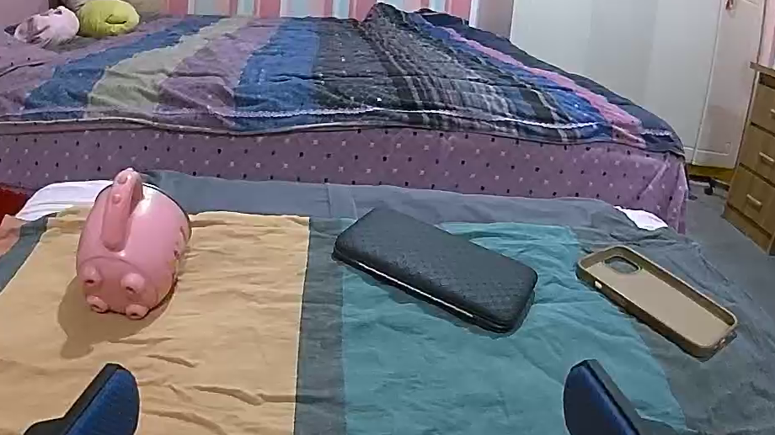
State which way the pink pig-shaped cup at pixel <135, 236> must move sideways for it to be horizontally centred in the photo.
right
In the camera view, which way is the tan phone case at pixel <622, 274> from the black case at pixel <439, 267>: left or right?
right
